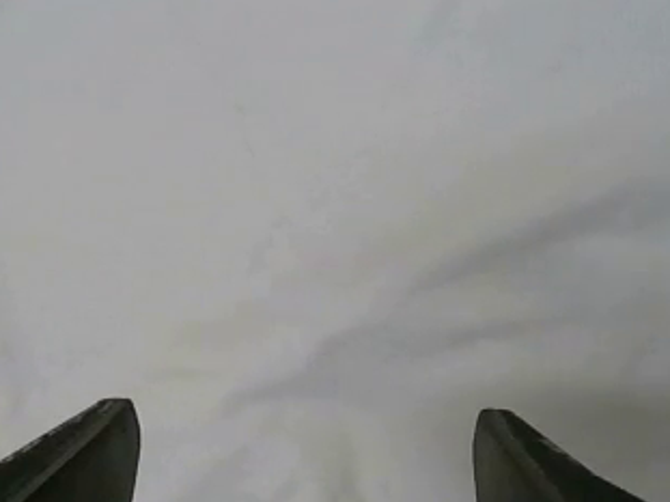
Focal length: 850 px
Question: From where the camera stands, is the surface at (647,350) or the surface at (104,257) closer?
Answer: Looks like the surface at (647,350).

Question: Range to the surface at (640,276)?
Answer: The depth is 0.25 m.

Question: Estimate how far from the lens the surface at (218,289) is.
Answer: 0.29 m or so.

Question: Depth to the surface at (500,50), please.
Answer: It's roughly 0.26 m from the lens.

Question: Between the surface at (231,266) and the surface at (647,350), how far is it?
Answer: I get 0.14 m.

